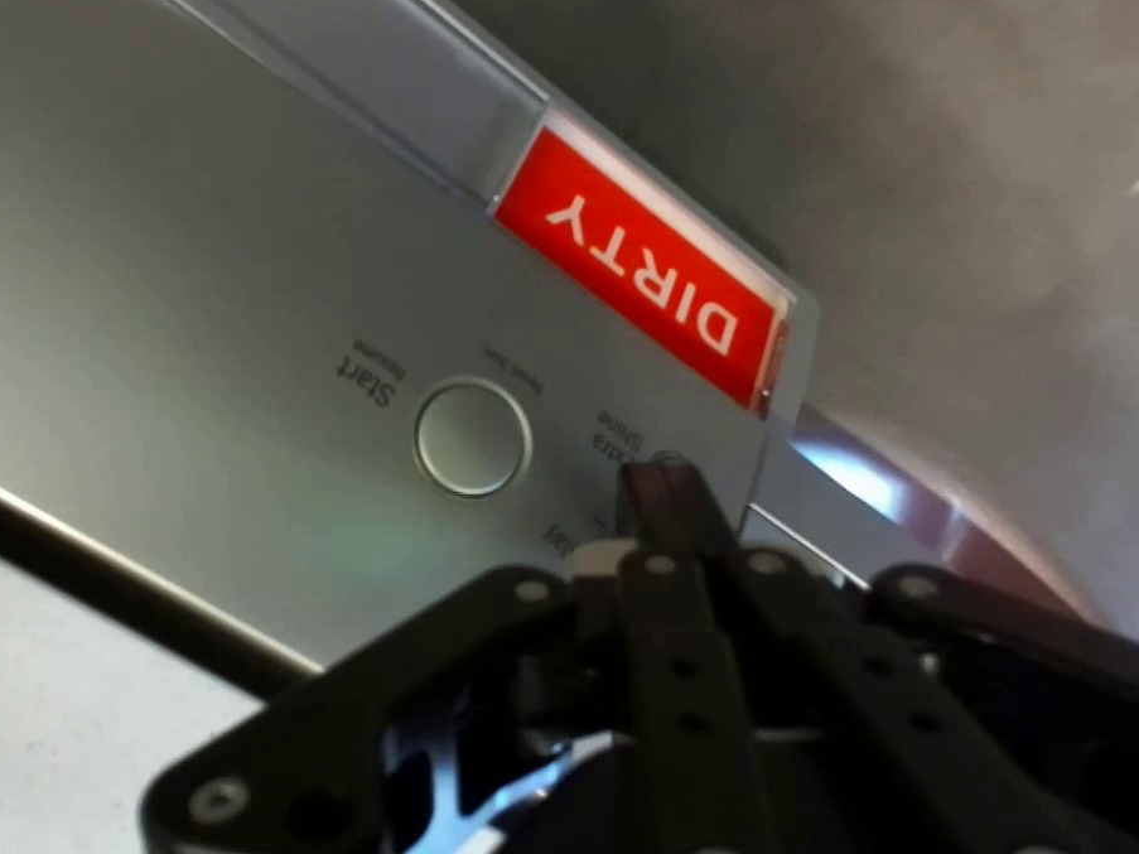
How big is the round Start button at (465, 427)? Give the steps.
True size ≈ 2.2 cm
Endpoints: (439, 387), (504, 488)
Apparent size = √((504 - 439)² + (488 - 387)²) = 120 px
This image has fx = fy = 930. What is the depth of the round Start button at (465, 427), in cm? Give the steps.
Depth = focal length · true size / apparent size = 930 · 2.2 / 120 = 17.1 cm
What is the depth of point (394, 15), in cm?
20.2
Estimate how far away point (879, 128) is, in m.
0.826
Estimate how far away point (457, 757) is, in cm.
11.1
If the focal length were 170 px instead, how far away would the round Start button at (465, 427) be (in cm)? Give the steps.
Depth = focal length · true size / apparent size = 170 · 2.2 / 120 = 3.1 cm
